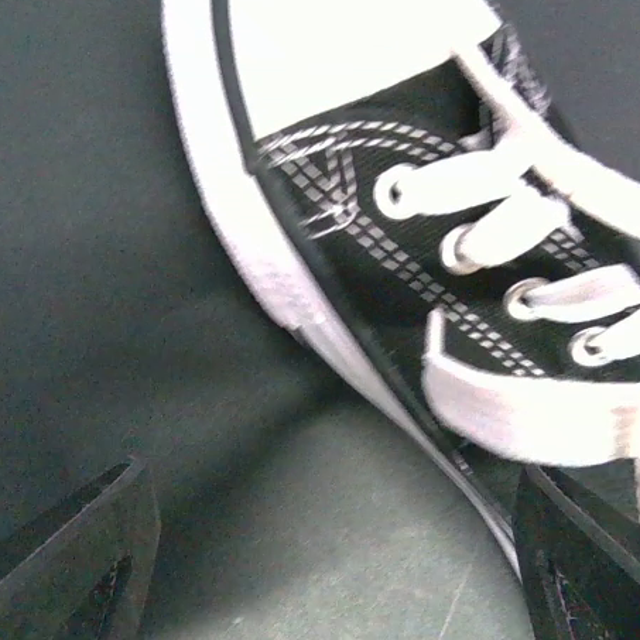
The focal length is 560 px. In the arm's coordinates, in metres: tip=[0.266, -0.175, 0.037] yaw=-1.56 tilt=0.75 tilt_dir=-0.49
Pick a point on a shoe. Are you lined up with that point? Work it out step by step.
Shoe: pixel (404, 201)
Spot straight below the gripper: (279, 478)
Gap right in the picture ≈ 0.010 m
Gap up in the picture ≈ 0.052 m
Picture right, in the arm's axes = (cos(yaw), sin(yaw)) = (cos(-1.56), sin(-1.56)) = (0.011, -1.000)
Picture up, in the arm's axes = (-sin(yaw), cos(yaw)) = (1.000, 0.011)
Move = gap right · picture right + gap up · picture up = 0.010 · (0.011, -1.000) + 0.052 · (1.000, 0.011) = (0.052, -0.009) m
Target = tip + move = (0.266, -0.175) + (0.052, -0.009) = (0.318, -0.184) m
Length of the move = √(0.052² + (-0.009)²) = 0.053 m
Lined up (within 0.02 m)? 0.053 ≥ 0.02, so no
